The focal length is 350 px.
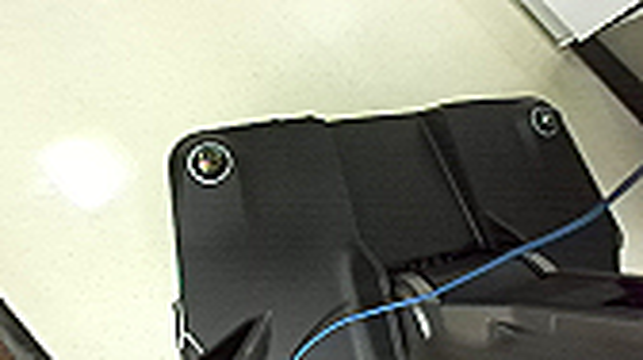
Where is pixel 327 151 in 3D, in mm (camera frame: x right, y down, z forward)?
(8, -40, 480)

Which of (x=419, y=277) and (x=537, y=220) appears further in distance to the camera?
(x=537, y=220)

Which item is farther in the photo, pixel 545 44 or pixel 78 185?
pixel 545 44

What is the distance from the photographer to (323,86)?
2.776ft

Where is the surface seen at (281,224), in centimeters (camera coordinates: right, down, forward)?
(-5.0, 5.5, 43.6)

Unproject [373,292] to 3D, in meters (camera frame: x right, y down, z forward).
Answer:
(0.059, 0.129, 0.395)

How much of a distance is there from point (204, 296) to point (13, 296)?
1.571ft

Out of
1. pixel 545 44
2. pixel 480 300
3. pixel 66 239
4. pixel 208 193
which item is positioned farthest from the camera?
pixel 545 44

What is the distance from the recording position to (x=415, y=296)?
35.3 centimetres

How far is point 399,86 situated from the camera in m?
0.889

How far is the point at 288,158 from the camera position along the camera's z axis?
1.533ft

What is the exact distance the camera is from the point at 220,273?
406 millimetres

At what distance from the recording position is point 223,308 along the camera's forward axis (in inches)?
15.57

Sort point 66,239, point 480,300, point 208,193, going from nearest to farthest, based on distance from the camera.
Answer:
point 480,300 < point 208,193 < point 66,239

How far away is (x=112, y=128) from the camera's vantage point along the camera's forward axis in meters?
0.708

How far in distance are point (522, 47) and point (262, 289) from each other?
3.327 feet

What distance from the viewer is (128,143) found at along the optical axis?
70.7cm

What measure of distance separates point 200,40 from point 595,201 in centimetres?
83.7

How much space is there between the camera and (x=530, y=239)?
0.499 meters

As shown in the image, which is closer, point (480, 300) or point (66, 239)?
point (480, 300)

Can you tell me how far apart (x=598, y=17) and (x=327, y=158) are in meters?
0.962

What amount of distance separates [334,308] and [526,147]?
40.5 centimetres

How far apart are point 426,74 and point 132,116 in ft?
2.347
